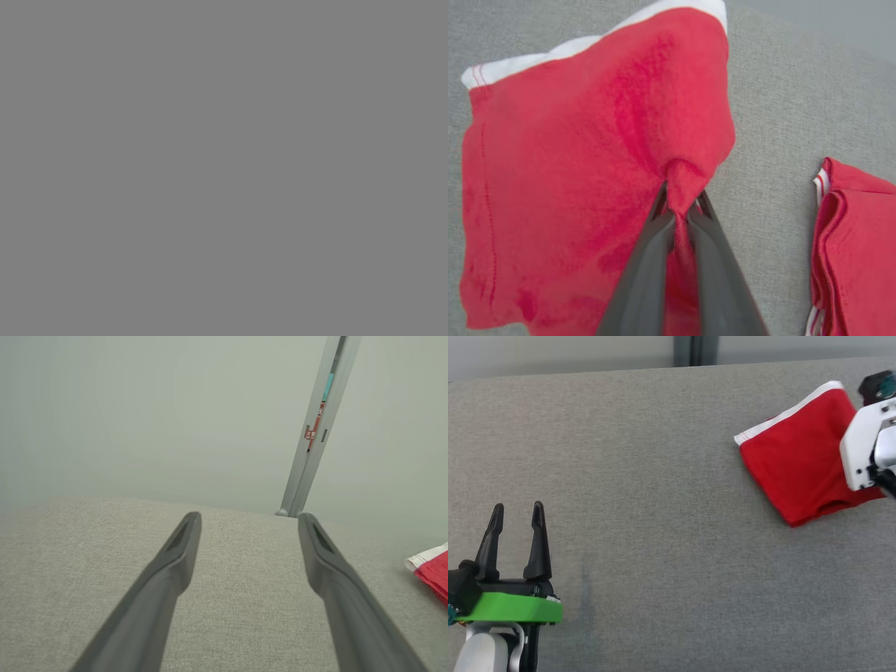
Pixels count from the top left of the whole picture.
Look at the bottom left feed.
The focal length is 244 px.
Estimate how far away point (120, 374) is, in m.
0.587
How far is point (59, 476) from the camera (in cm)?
69.7
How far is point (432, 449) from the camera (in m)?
0.695
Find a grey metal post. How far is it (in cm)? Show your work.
Position in the image: (304, 471)
Edge pixels: (304, 421), (330, 429)
Size in the image = √((330 - 304)² + (429 - 421)²) = 27 px
Physical size ≈ 7.6 cm
Distance = focal length × physical size / size in the image = 244 × 7.6 / 27 = 68.7 cm
